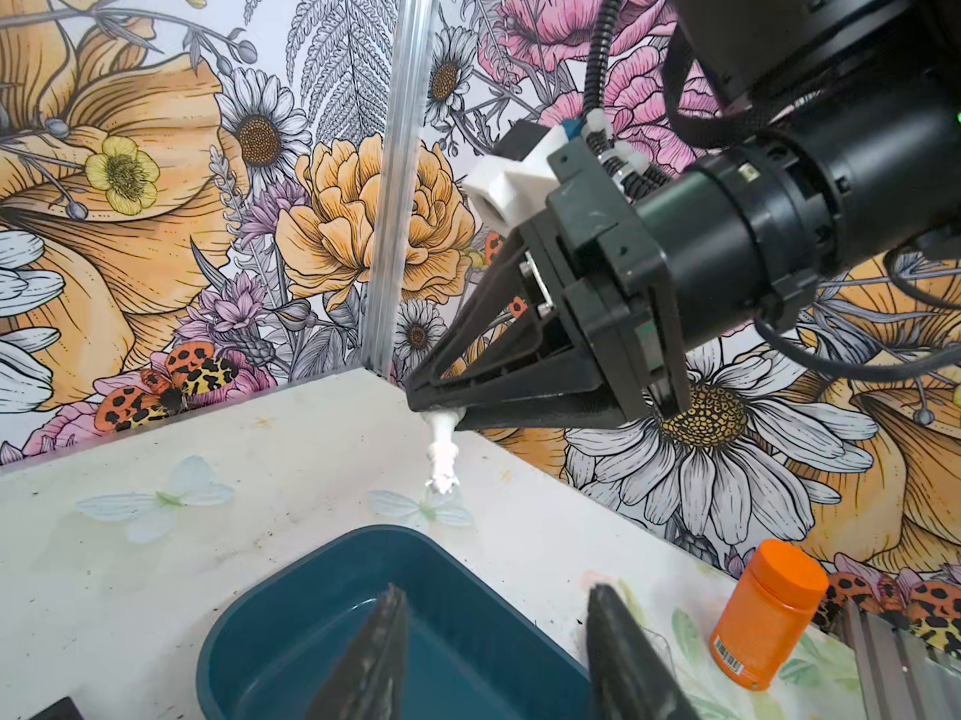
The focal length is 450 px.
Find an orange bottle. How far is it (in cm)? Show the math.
Position in the image: (773, 605)
Edges: (732, 678), (801, 551)
Span in pixels = √((801 − 732)² + (678 − 551)²) = 145 px
Actual span ≈ 11.8 cm
Depth = focal length × actual span / span in pixels = 450 × 11.8 / 145 = 36.6 cm
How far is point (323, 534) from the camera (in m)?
0.42
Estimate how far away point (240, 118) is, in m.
0.50
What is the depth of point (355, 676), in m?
0.06
